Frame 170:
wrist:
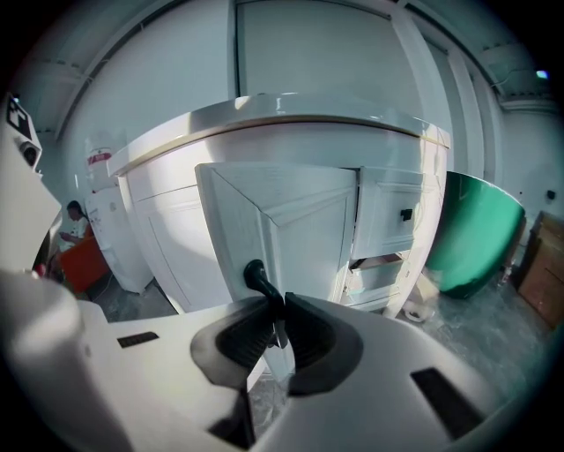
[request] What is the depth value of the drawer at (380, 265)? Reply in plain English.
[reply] The camera is 0.343 meters from the drawer at (380, 265).
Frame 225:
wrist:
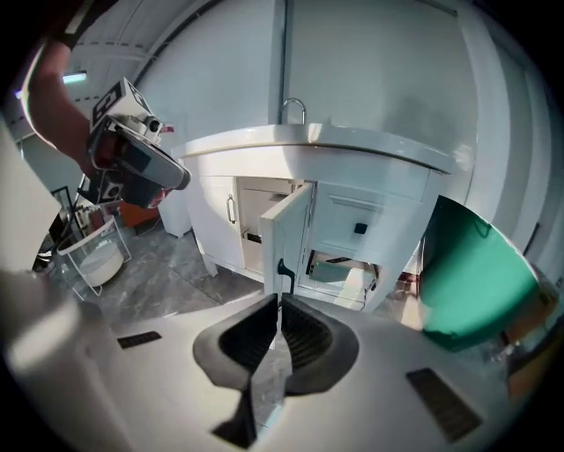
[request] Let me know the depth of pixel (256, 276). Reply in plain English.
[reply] It's roughly 0.661 meters from the lens.
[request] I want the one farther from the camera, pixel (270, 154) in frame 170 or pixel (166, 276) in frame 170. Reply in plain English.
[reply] That's pixel (166, 276) in frame 170.
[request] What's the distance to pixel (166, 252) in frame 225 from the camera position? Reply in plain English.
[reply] It's 0.986 meters away.
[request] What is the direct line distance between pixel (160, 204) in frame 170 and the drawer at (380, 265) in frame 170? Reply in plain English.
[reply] Just about 0.623 meters.
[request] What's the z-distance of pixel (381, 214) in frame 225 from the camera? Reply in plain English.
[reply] 0.305 meters from the camera.
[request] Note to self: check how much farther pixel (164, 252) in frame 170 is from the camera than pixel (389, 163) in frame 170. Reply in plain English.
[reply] Pixel (164, 252) in frame 170 sits 0.086 meters further back.
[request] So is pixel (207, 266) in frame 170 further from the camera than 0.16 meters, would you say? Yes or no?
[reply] Yes
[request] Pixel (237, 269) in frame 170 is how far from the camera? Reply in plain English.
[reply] About 0.096 meters.
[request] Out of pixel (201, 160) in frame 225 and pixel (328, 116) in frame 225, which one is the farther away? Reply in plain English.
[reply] Pixel (328, 116) in frame 225 is further.
